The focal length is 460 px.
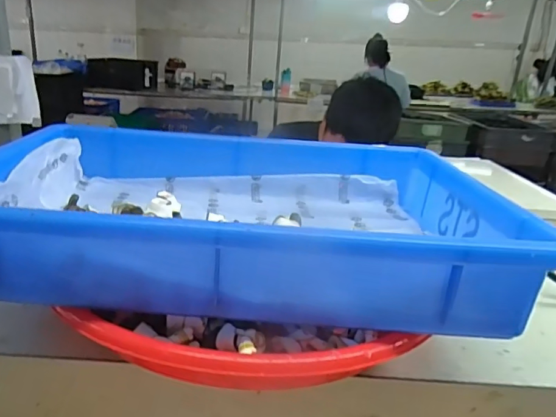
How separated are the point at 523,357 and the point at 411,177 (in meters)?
0.192

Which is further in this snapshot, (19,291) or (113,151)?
(113,151)

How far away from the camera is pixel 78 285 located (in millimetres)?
247

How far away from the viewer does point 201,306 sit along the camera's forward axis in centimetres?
24.7

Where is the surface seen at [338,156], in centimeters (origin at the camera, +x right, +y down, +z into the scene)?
(5.7, -5.0, 45.5)

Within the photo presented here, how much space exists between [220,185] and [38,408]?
0.819 ft

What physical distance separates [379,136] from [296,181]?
74.2cm

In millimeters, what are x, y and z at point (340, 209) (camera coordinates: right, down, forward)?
(58, 1, 448)

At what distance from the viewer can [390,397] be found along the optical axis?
0.954 ft

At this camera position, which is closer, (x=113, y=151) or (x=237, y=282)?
(x=237, y=282)

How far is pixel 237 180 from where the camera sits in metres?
0.451

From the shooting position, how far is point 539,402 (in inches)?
11.74

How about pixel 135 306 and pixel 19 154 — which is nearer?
pixel 135 306

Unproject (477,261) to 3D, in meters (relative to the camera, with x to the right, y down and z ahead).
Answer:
(0.096, 0.026, 0.238)

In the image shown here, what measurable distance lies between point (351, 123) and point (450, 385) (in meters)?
0.933

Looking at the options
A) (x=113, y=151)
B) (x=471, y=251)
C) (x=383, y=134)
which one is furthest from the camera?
(x=383, y=134)

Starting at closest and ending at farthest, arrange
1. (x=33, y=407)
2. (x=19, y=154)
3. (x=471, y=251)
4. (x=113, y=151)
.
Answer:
(x=471, y=251), (x=33, y=407), (x=19, y=154), (x=113, y=151)

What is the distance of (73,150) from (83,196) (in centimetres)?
4.4

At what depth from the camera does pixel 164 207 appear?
1.155ft

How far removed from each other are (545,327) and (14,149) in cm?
42.4

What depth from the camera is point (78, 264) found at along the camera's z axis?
0.239 metres

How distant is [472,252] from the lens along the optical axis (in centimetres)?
23.5

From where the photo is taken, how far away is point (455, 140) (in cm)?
246.9
